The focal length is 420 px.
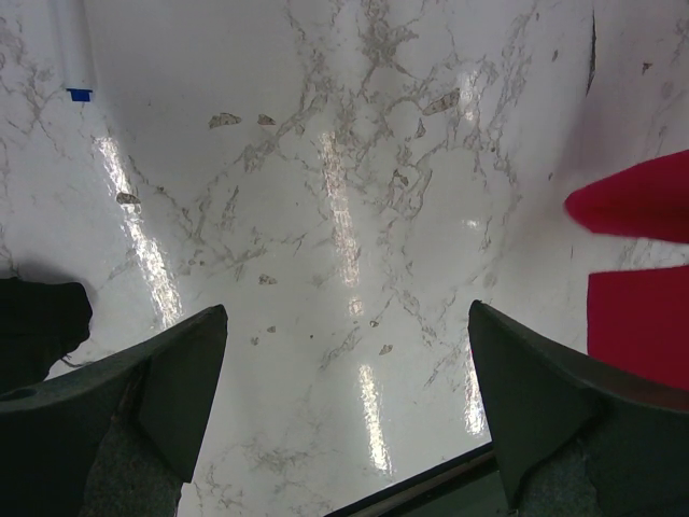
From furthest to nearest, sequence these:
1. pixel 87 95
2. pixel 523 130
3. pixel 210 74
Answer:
pixel 523 130
pixel 210 74
pixel 87 95

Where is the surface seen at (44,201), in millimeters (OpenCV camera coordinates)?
(-144, -27, 196)

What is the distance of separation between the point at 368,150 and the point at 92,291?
0.168 m

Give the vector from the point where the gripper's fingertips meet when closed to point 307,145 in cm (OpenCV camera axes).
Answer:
(-2.2, -8.1, 8.2)

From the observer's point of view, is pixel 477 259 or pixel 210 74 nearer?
pixel 210 74

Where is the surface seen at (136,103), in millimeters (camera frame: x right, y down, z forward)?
(-100, -73, 196)

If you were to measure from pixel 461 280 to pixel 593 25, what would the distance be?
187mm

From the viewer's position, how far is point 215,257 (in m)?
0.235

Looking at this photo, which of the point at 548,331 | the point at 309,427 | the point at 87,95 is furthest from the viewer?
the point at 548,331

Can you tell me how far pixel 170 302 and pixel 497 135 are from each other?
0.739ft

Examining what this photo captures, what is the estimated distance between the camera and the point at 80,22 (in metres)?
0.177

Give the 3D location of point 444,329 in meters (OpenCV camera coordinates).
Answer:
(0.070, 0.051, 0.314)

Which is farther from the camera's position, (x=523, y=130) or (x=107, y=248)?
(x=523, y=130)

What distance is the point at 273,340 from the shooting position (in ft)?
0.873

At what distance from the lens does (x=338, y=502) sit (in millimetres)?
340

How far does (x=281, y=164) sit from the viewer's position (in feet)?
0.755

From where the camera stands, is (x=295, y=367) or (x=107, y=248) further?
(x=295, y=367)

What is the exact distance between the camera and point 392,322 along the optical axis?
0.295m

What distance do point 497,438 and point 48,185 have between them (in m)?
0.216

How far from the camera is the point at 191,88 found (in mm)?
202

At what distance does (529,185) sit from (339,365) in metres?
0.183

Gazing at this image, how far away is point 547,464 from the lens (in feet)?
0.297

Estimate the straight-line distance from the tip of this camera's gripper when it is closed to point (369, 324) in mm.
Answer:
142

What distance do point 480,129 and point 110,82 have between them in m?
0.207

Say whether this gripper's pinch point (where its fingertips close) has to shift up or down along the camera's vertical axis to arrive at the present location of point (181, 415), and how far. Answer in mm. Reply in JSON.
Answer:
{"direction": "down", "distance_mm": 22}

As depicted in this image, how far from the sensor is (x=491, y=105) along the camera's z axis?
0.864 ft

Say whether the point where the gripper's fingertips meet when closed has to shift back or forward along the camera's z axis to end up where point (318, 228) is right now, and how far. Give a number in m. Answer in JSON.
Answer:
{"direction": "forward", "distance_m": 0.102}
